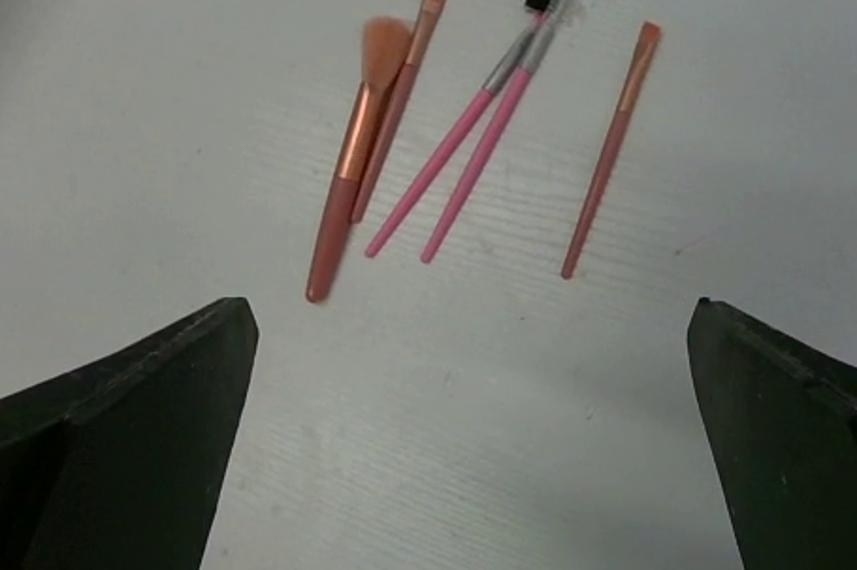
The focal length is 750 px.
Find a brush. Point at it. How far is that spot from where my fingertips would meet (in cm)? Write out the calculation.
Where the fingertips would meet: pixel (466, 315), depth ~ 14.9 cm
Brush: pixel (387, 36), depth ~ 29.6 cm
Ahead = object depth - fingertip depth = 29.6 - 14.9 = 14.7 cm
Right of the fingertips ~ -3.2 cm
Down from the fingertips ~ -9.0 cm
Distance = sqrt(ahead**2 + right**2 + down**2) = sqrt(14.7**2 + (-3.2)**2 + (-9.0)**2) = 17.5 cm
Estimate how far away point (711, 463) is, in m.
0.26
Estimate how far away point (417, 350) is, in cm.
28.5
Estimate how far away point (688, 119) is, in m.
0.28
